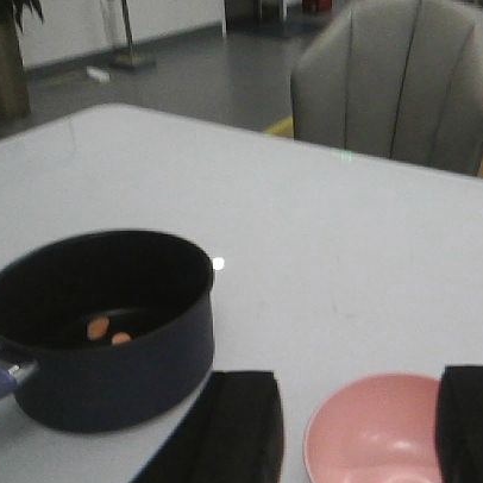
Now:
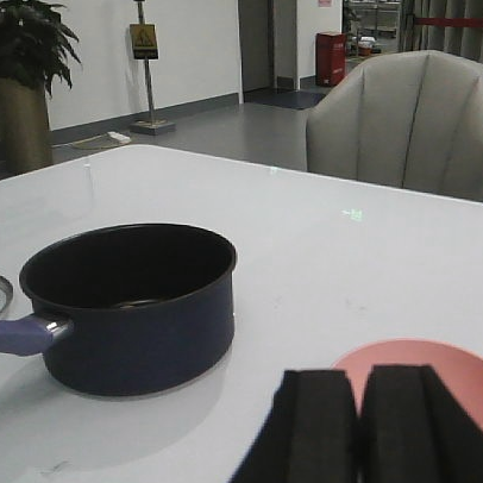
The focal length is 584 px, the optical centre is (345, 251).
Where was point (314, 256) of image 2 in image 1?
[299, 248]
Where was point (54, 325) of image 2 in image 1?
[16, 368]
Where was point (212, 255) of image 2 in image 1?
[188, 267]
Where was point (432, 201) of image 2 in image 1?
[423, 176]
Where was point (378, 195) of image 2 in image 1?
[367, 169]
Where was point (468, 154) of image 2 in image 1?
[461, 112]
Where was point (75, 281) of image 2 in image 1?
[42, 299]
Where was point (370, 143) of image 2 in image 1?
[359, 97]
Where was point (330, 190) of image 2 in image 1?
[316, 164]
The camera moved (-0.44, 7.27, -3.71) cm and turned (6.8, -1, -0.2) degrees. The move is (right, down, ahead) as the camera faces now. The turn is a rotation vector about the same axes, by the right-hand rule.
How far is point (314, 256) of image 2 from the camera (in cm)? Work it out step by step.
In image 1: (299, 248)
Lens distortion: small
With the camera's turn undone = (299, 248) rotated by (-6.8, 1, 0.2) degrees = (309, 317)
Shift in y = 317 - 256 = 61 px
Pixels from centre = 317 - 251 = 66 px
Depth = (focal length × move down - pixels from centre × move ahead) / shift = (584 × 7.27 - 66 × (-3.71)) / 61 = (4245.68 - (-244.86)) / 61 = 4490.54 / 61 = 73.6 cm
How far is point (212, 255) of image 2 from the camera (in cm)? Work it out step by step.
In image 1: (188, 267)
Lens distortion: small
With the camera's turn undone = (188, 267) rotated by (-6.8, 1, 0.2) degrees = (197, 336)
Shift in y = 336 - 255 = 81 px
Pixels from centre = 336 - 251 = 85 px
Depth = (focal length × move down - pixels from centre × move ahead) / shift = (584 × 7.27 - 85 × (-3.71)) / 81 = (4245.68 - (-315.35)) / 81 = 4561.03 / 81 = 56.3 cm
